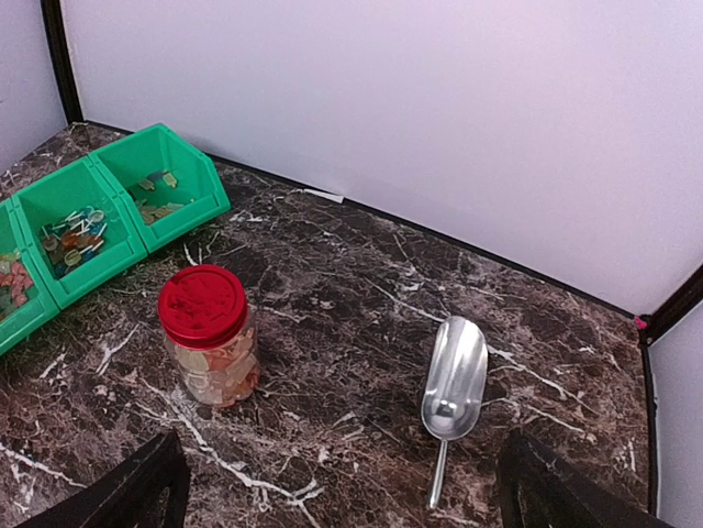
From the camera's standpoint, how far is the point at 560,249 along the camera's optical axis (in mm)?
478

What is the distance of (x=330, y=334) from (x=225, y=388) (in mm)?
134

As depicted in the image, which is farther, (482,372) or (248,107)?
(248,107)

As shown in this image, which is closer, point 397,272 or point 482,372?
point 482,372

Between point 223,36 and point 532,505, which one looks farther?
point 223,36

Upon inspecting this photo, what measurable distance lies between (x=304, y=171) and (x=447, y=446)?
1.386 ft

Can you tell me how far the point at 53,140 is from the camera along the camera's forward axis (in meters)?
0.56

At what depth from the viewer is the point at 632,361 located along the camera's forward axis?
408 millimetres

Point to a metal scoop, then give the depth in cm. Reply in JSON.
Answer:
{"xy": [454, 380], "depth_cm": 31.2}

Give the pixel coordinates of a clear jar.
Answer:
(212, 363)

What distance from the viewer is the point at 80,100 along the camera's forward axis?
62.2 cm

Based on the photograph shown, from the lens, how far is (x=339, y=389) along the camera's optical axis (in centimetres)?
34.9

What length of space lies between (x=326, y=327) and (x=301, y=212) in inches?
7.08

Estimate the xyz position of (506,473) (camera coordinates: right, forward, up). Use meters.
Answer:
(0.047, 0.089, -0.060)

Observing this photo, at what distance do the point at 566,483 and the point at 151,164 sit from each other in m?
0.58

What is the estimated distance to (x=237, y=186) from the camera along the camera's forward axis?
20.67 inches

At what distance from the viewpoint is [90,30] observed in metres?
0.49

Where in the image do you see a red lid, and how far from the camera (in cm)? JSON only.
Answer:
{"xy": [202, 306], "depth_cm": 24.1}

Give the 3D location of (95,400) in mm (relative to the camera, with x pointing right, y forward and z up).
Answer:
(-239, 296, -132)

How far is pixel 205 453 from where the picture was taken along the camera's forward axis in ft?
0.95
